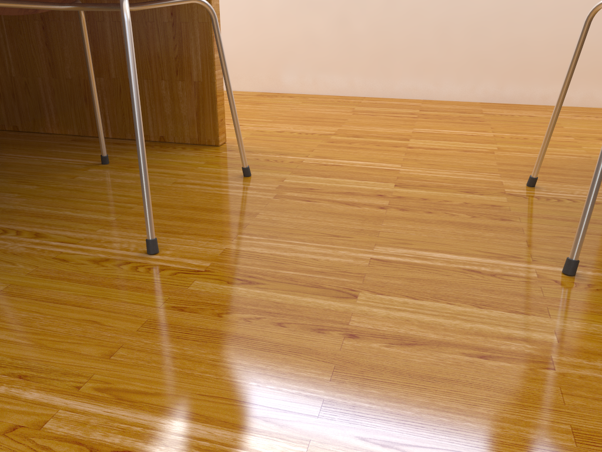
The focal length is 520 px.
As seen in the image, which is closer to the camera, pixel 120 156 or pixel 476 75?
pixel 120 156

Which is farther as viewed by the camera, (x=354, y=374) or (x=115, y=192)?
(x=115, y=192)

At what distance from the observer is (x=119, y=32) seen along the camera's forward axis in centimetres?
136

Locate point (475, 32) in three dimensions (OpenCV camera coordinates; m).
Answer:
(0.67, -0.74, 2.00)

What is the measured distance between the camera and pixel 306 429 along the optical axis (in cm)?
47

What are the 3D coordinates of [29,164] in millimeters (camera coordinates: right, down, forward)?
(-647, -146, 1240)

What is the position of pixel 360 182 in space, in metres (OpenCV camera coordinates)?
(0.13, -0.09, 1.12)

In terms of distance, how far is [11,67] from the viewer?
148 centimetres

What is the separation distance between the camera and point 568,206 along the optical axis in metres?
0.99

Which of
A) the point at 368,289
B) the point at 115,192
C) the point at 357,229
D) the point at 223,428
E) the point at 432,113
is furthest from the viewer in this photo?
the point at 432,113

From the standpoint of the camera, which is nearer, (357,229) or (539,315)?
(539,315)

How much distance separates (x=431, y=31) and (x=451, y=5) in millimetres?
112

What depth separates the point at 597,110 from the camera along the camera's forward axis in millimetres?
1934

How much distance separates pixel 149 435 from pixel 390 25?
1942 millimetres

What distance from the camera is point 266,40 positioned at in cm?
222

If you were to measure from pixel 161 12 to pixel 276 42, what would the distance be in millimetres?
961

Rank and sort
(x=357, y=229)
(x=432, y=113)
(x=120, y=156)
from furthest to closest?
(x=432, y=113)
(x=120, y=156)
(x=357, y=229)

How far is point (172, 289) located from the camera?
2.28 ft

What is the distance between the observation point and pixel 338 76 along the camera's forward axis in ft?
7.19

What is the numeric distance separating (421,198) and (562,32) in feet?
4.34

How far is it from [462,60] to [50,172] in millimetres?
1572

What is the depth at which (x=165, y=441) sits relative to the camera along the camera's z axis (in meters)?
0.45

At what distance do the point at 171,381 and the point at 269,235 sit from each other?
1.22 ft
